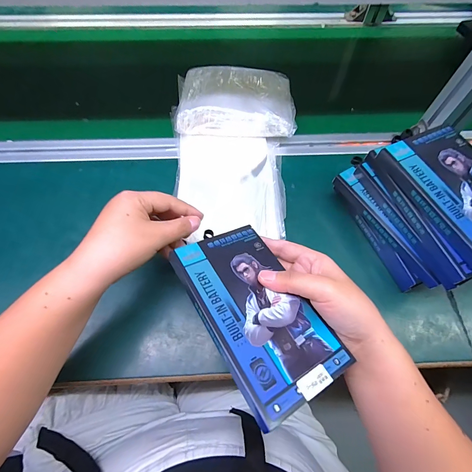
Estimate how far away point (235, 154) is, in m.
0.37
